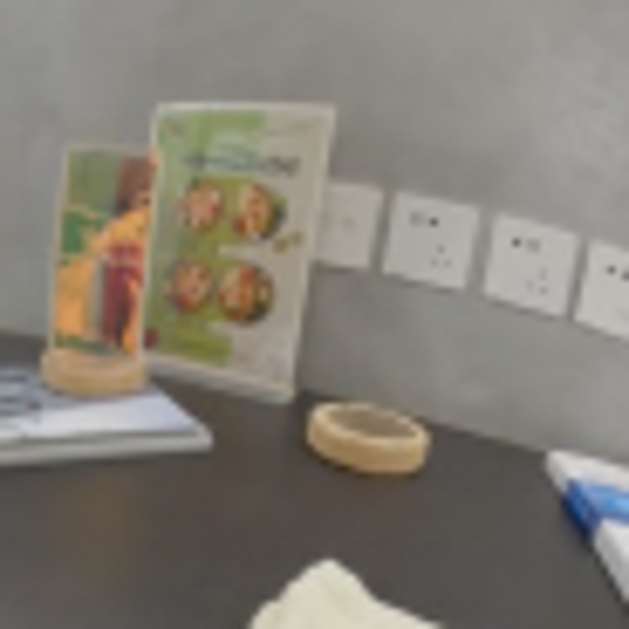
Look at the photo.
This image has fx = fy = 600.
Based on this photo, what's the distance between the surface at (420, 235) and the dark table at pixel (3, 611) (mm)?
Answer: 515mm.
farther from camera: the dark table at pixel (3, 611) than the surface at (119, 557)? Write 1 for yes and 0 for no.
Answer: 0
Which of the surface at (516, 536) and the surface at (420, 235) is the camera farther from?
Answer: The surface at (420, 235).
